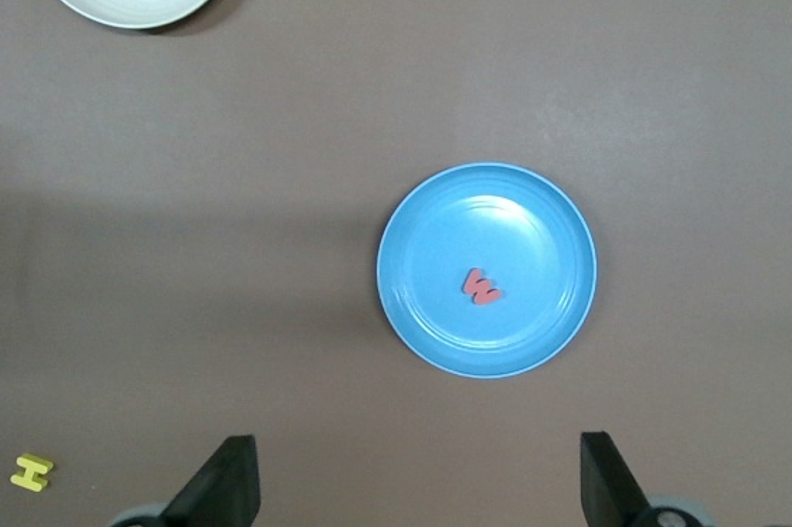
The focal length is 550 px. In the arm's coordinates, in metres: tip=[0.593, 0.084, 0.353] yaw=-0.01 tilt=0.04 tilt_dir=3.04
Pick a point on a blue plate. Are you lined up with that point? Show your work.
Blue plate: pixel (486, 254)
Going straight down, the gripper lands at: (457, 264)
Gap right in the picture ≈ 0.028 m
Gap up in the picture ≈ 0.008 m
Picture right, in the arm's axes = (cos(yaw), sin(yaw)) = (cos(-0.01), sin(-0.01)) = (1.000, -0.010)
Picture up, in the arm's axes = (-sin(yaw), cos(yaw)) = (0.010, 1.000)
Move = gap right * picture right + gap up * picture up = 0.028 * (1.000, -0.010) + 0.008 * (0.010, 1.000) = (0.028, 0.008) m
Target = tip + move = (0.593, 0.084) + (0.028, 0.008) = (0.621, 0.092) m
Distance to move = sqrt(0.028^2 + 0.008^2) = 0.029 m
Lined up (within 0.02 m)? 0.029 >= 0.02, so no
